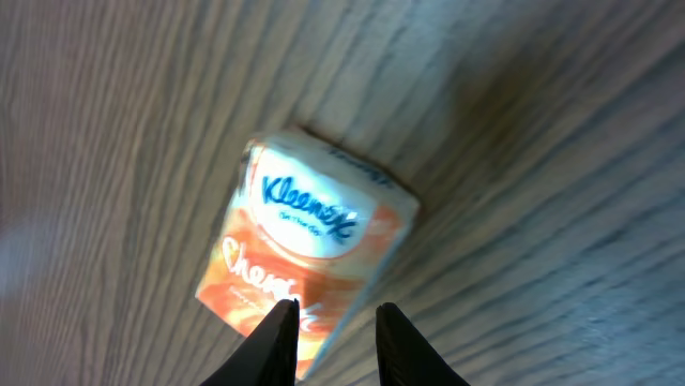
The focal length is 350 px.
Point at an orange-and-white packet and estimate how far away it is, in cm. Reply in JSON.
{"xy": [319, 213], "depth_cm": 9.6}
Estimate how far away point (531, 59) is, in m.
0.09
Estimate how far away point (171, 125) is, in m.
0.14
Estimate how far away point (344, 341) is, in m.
0.15
